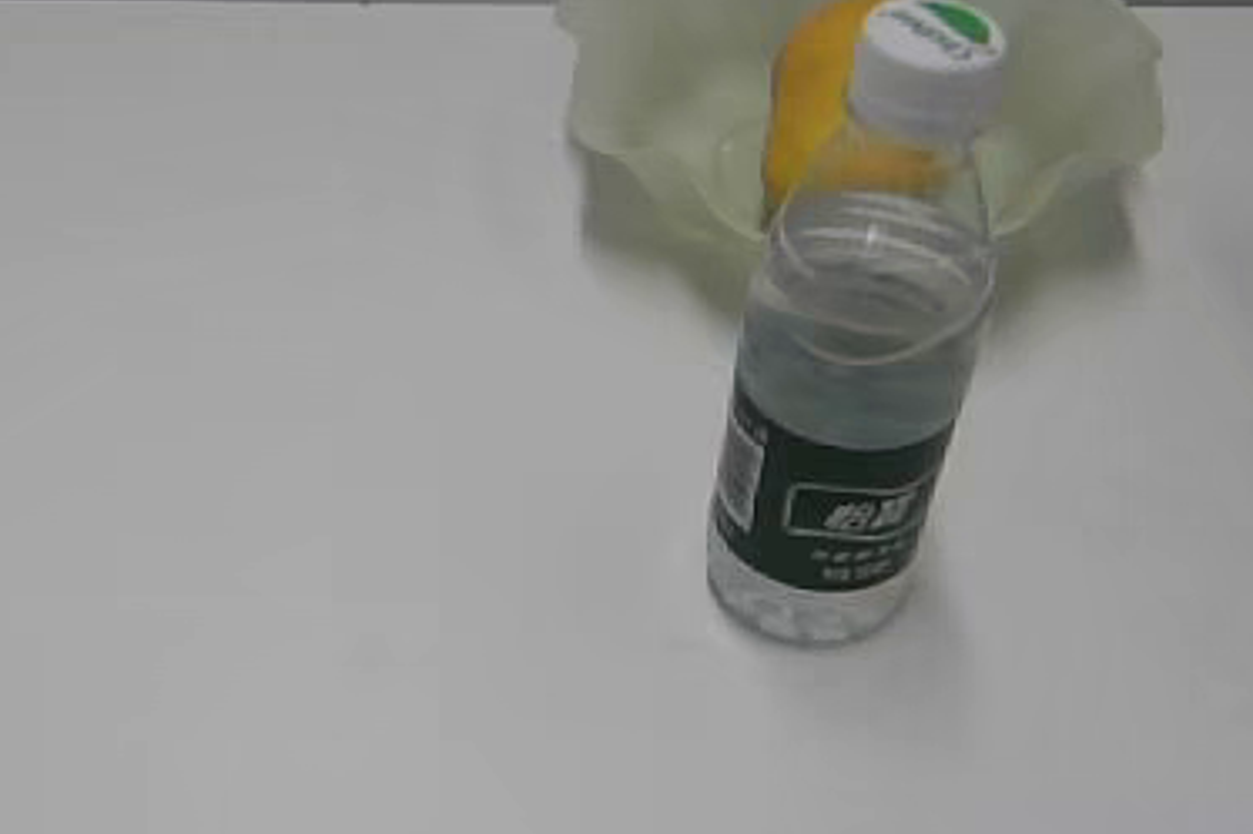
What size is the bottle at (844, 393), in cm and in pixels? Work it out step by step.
Physical size ≈ 16.6 cm
Endpoints: (784, 636), (943, 3)
Size in pixels = √((943 − 784)² + (636 − 3)²) = 653 px
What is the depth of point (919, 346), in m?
0.380
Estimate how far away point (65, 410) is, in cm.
51.1
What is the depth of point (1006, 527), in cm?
49.0
